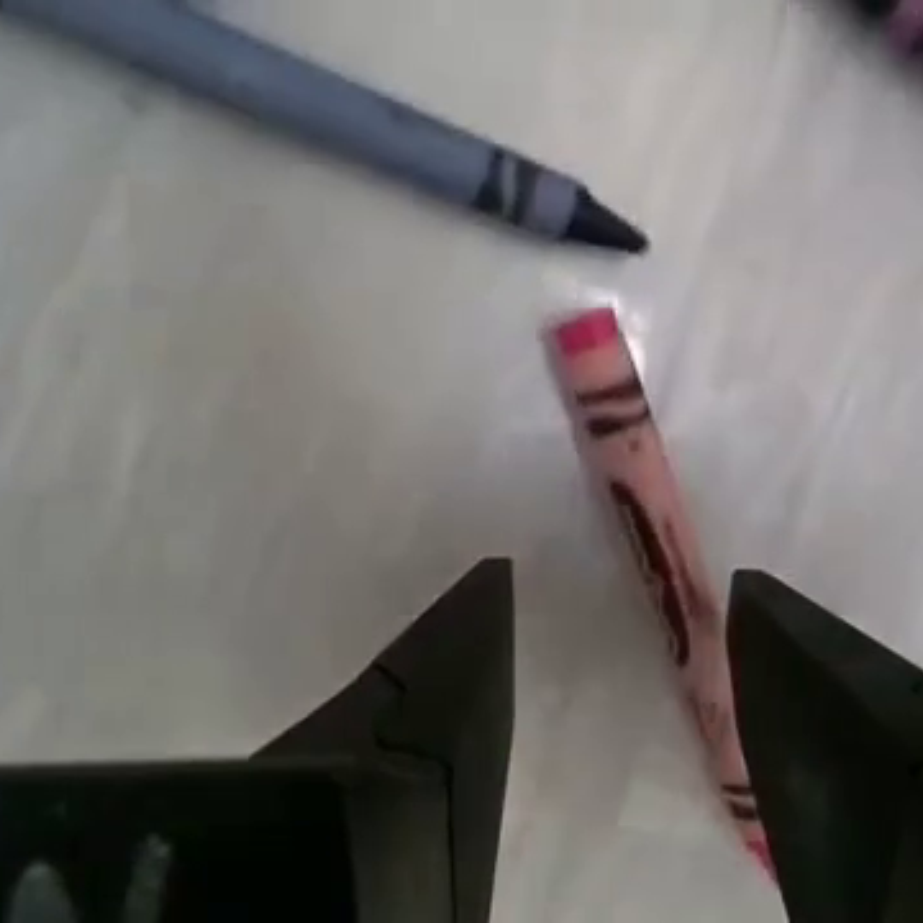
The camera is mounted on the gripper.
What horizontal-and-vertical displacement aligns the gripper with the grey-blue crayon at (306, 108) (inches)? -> Left 1.4 in, up 2.4 in
